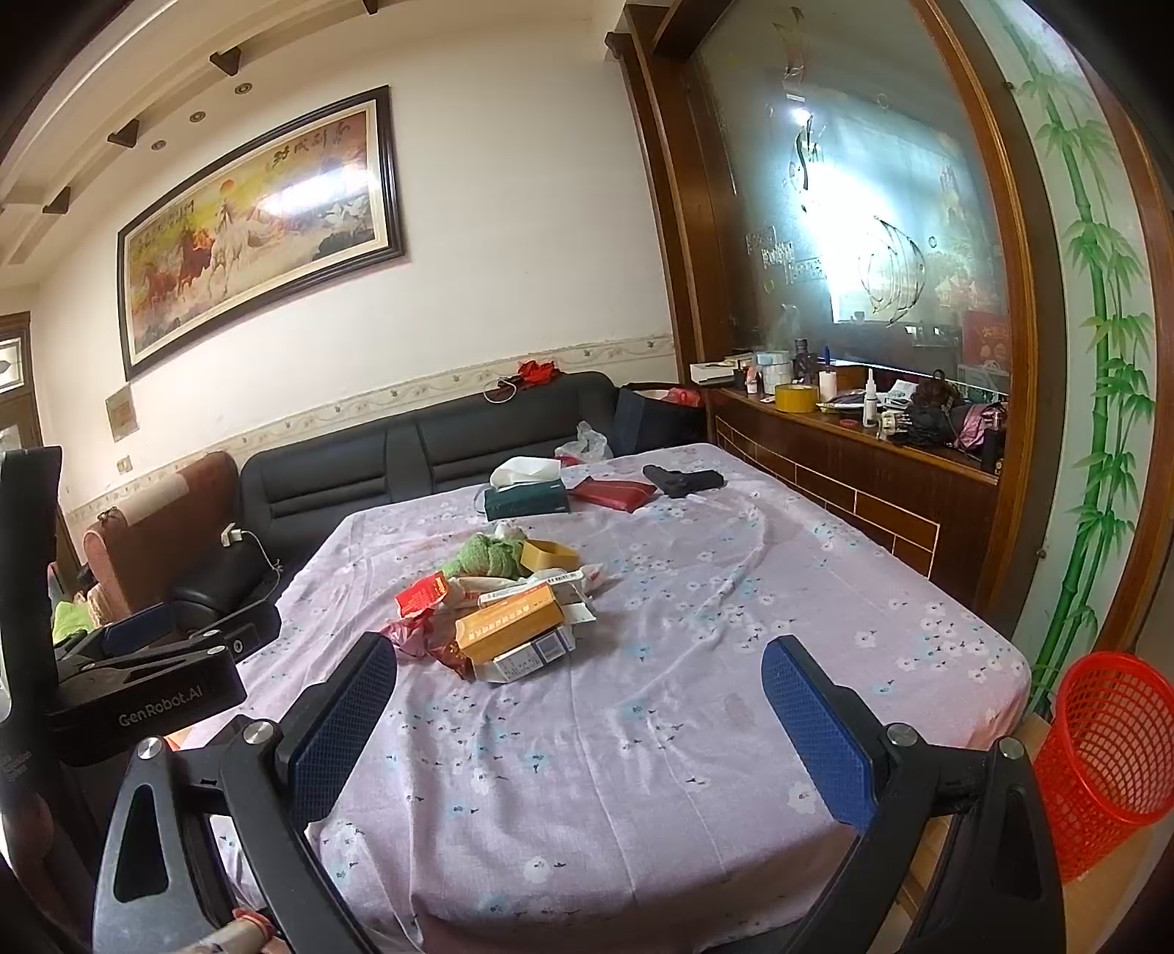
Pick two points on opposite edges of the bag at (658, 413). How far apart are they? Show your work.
Physical size ≈ 32.6 cm
Opposite edges: (614, 421), (699, 406)
Size in pixels = sqrt((699 - 614)^2 + (421 - 406)^2) = 86 px
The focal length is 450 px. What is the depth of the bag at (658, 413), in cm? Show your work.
Depth = focal length * physical size / size in pixels = 450 * 32.6 / 86 = 170.6 cm
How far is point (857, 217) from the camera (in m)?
0.710
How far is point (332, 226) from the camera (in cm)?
159.2
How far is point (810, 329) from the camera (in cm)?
104.8
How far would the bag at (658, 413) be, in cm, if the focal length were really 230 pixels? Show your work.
Depth = focal length * physical size / size in pixels = 230 * 32.6 / 86 = 87.2 cm
